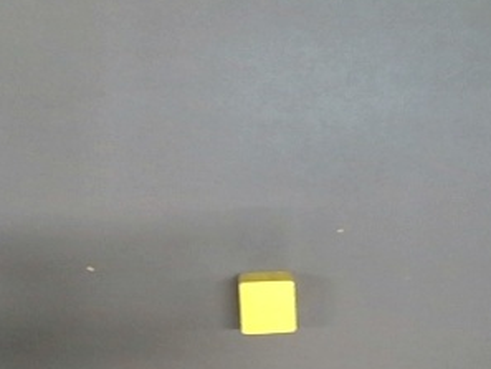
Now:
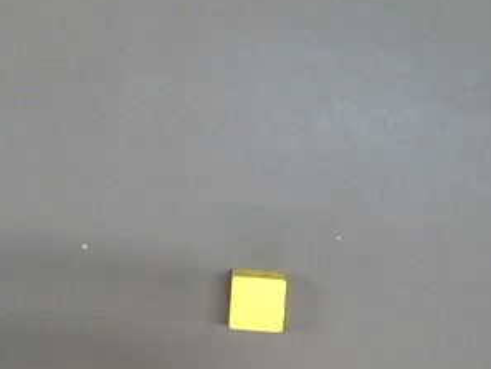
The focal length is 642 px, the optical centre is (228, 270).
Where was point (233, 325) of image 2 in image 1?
[246, 329]
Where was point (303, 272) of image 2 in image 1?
[309, 268]
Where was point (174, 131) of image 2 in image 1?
[164, 144]
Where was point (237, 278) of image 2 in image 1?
[244, 284]
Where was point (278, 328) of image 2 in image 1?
[291, 328]
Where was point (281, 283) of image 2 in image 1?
[289, 284]
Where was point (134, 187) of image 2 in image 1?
[132, 204]
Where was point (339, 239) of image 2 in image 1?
[341, 231]
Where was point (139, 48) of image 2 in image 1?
[119, 66]
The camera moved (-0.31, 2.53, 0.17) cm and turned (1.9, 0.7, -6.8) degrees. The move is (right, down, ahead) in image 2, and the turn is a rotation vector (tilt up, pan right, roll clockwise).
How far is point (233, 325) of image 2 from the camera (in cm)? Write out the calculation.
Match in image 1: (246, 329)
Lens distortion: small
With the camera's turn undone = (246, 329) rotated by (-1.9, -0.7, 6.8) degrees = (230, 352)
Parallax in y = 352 − 325 = 27 px
Pixels from centre = 352 − 270 = 82 px
Depth = (focal length × move down − pixels from centre × move ahead) ÷ parallax = (642 × 2.53 − 82 × 0.17) ÷ 27 = (1624.26 − 13.94) ÷ 27 = 1610.32 ÷ 27 = 59.6 cm
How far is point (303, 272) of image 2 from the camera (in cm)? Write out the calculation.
Match in image 1: (309, 268)
Lens distortion: small
With the camera's turn undone = (309, 268) rotated by (-1.9, -0.7, 6.8) degrees = (300, 298)
Parallax in y = 298 − 272 = 26 px
Pixels from centre = 298 − 270 = 28 px
Depth = (focal length × move down − pixels from centre × move ahead) ÷ parallax = (642 × 2.53 − 28 × 0.17) ÷ 26 = (1624.26 − 4.76) ÷ 26 = 1619.5 ÷ 26 = 62.3 cm
